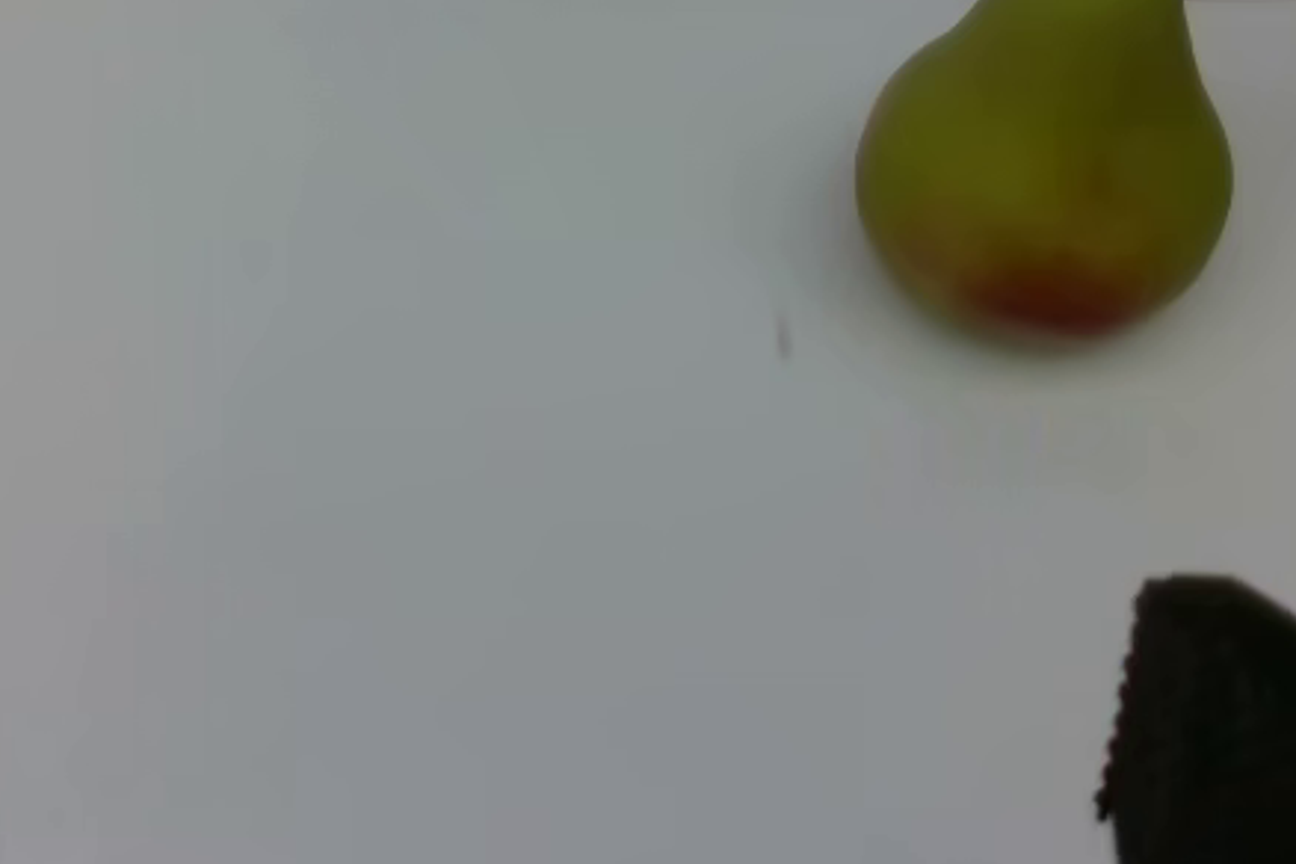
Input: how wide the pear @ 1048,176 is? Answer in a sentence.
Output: The true width of the pear @ 1048,176 is 7.0 cm.
